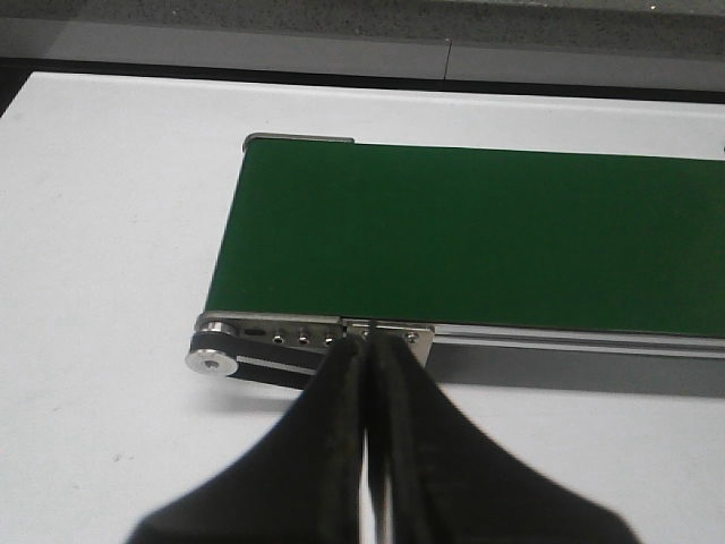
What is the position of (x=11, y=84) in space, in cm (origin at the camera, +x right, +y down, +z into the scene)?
(-34.2, -15.8, 54.4)

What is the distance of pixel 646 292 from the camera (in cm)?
32.6

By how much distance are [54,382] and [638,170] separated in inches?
16.26

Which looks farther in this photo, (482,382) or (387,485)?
(482,382)

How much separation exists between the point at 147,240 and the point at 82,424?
0.469ft

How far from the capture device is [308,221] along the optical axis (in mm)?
354

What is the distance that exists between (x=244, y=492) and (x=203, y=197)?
1.360 feet

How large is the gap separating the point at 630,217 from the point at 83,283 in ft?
1.238

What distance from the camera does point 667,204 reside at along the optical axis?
374 mm

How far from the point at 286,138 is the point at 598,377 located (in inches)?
10.57

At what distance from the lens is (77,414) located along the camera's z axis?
1.106ft

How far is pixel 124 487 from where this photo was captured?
312 millimetres

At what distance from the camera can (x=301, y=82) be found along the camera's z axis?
0.566 m

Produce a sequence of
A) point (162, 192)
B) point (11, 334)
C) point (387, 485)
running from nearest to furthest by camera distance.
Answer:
point (387, 485) → point (11, 334) → point (162, 192)

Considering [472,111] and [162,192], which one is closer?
[162,192]

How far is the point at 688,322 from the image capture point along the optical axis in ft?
1.029

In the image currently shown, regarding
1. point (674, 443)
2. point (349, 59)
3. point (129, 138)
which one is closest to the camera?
point (674, 443)

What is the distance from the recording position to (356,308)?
31.2 centimetres

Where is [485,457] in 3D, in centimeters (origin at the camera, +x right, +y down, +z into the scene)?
(1.6, 2.7, 7.3)

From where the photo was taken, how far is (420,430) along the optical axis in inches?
3.17

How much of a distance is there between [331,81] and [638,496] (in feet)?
1.446

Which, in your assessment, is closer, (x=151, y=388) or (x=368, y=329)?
(x=368, y=329)

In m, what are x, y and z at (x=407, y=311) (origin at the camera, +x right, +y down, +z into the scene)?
(0.025, 0.036, 0.312)
